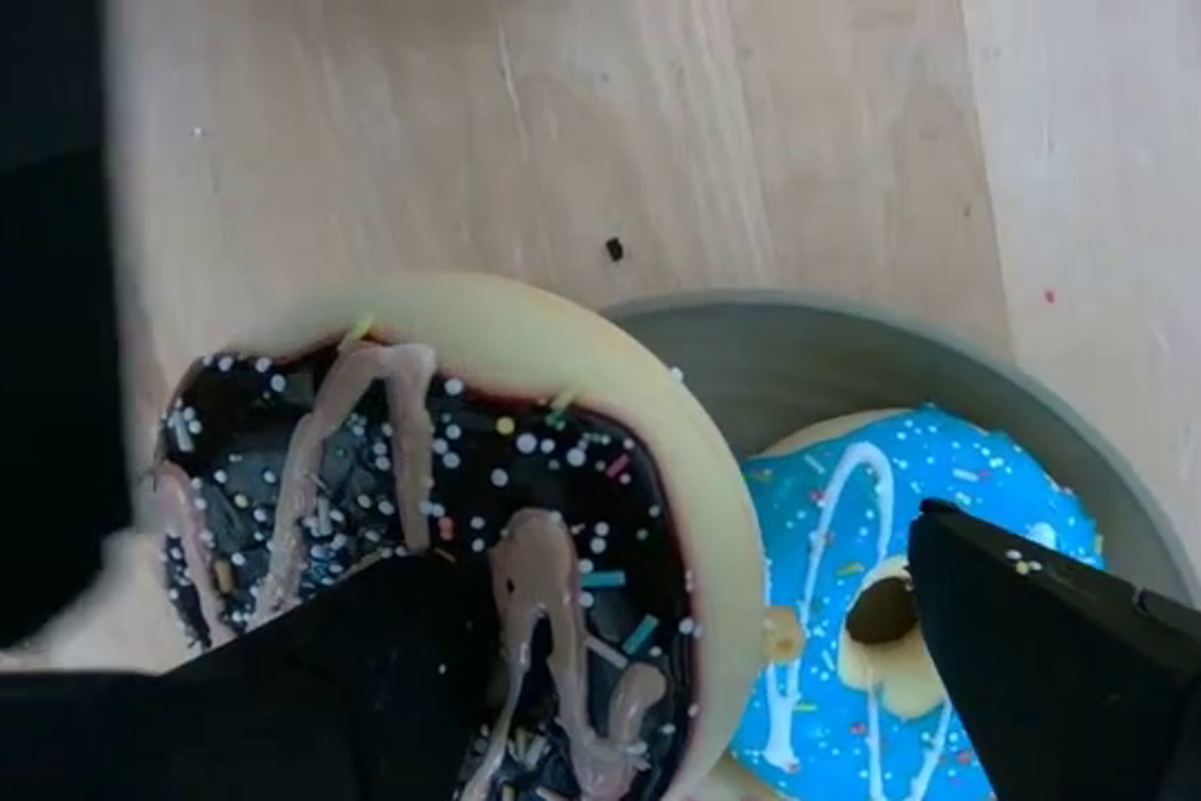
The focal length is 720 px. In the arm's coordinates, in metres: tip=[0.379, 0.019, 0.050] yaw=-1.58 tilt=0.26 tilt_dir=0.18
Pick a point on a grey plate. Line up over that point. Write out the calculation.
Grey plate: at (790, 357)
Going straight down, the gripper lands at: (708, 525)
Error right in the image ≈ 0.018 m
Error up in the image ≈ 0.024 m
Image right, in the arm's axes = (cos(yaw), sin(yaw)) = (cos(-1.58), sin(-1.58)) = (-0.009, -1.000)
Image up, in the arm's axes = (-sin(yaw), cos(yaw)) = (1.000, -0.009)
Move = error right × image right + error up × image up = 0.018 × (-0.009, -1.000) + 0.024 × (1.000, -0.009) = (0.024, -0.018) m
New position = tip + move = (0.379, 0.019) + (0.024, -0.018) = (0.403, 0.001) m
Distance to move = √(0.024² + (-0.018)²) = 0.030 m
Lined up to begin with (within 0.02 m)? 0.030 ≥ 0.02, so no
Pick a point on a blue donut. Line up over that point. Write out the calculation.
Blue donut: at (824, 492)
Going straight down, the gripper lands at: (708, 525)
Error right in the image ≈ 0.020 m
Error up in the image ≈ 0.002 m
Image right, in the arm's axes = (cos(yaw), sin(yaw)) = (cos(-1.58), sin(-1.58)) = (-0.009, -1.000)
Image up, in the arm's axes = (-sin(yaw), cos(yaw)) = (1.000, -0.009)
Move = error right × image right + error up × image up = 0.020 × (-0.009, -1.000) + 0.002 × (1.000, -0.009) = (0.002, -0.020) m
New position = tip + move = (0.379, 0.019) + (0.002, -0.020) = (0.381, -0.001) m
Distance to move = √(0.002² + (-0.020)²) = 0.02010 m
Lined up to begin with (within 0.02 m)? 0.02010 ≥ 0.02, so no
